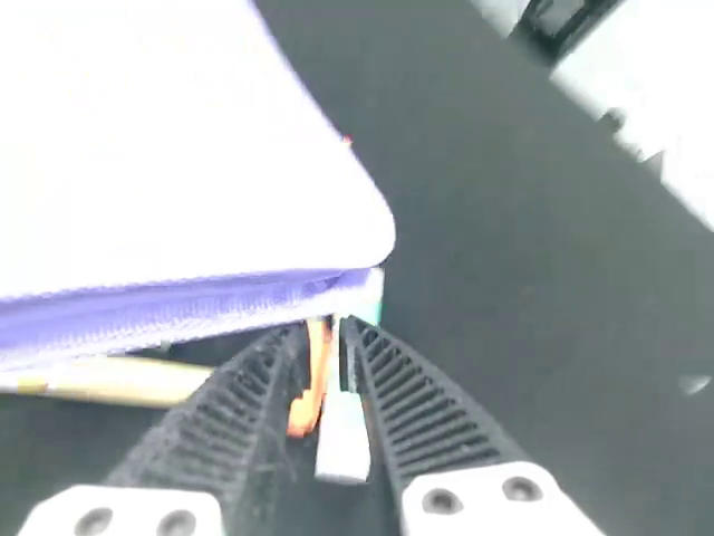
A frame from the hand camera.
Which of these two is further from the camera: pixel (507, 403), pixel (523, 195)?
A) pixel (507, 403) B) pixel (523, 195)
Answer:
B) pixel (523, 195)
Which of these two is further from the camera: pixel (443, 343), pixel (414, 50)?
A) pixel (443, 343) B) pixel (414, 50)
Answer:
B) pixel (414, 50)
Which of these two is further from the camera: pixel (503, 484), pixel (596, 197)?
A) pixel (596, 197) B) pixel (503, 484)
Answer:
A) pixel (596, 197)
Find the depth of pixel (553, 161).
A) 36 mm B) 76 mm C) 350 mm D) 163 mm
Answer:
C) 350 mm
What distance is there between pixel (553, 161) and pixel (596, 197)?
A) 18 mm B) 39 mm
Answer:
B) 39 mm
